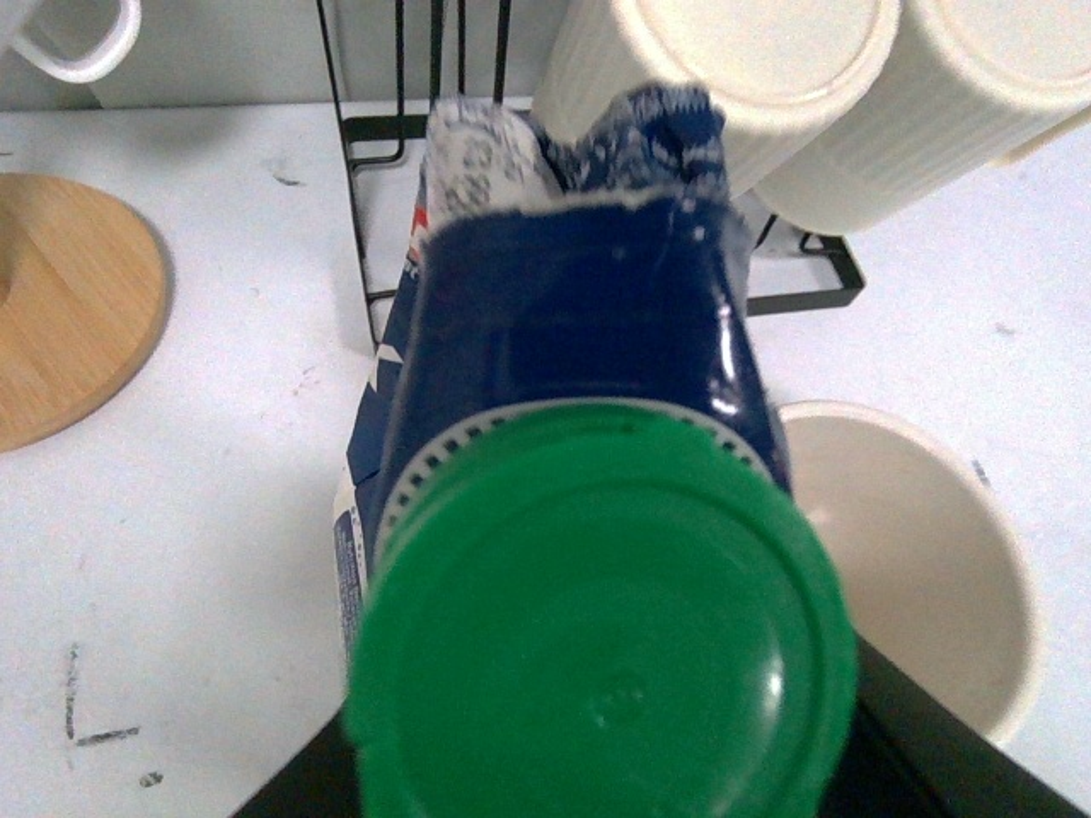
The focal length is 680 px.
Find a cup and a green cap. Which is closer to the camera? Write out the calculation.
Cup: at (923, 544), depth ≈ 20.7 cm
Green cap: at (607, 631), depth ≈ 5.9 cm
Depths: 5.9 < 20.7
Answer: green cap
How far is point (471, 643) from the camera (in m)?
0.058
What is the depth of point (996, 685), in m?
0.180
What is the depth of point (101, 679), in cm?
21.1
